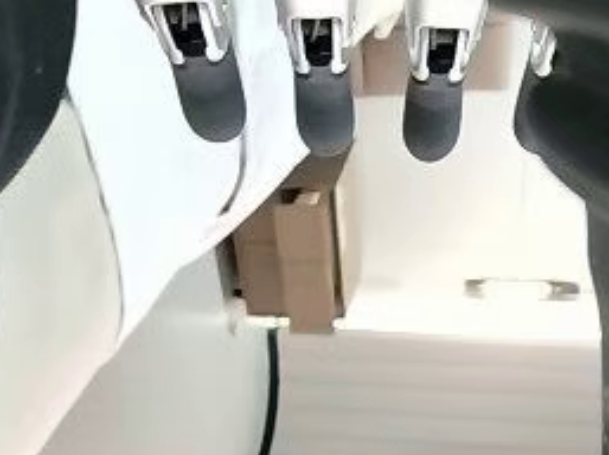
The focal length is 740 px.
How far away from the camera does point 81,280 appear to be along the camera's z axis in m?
0.61

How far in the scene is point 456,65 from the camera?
0.16m

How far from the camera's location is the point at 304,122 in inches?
7.11

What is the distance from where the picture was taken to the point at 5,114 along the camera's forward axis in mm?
444

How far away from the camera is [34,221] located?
0.54m

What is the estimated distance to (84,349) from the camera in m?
0.62

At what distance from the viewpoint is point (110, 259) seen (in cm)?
66.1

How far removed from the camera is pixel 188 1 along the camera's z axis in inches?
5.64
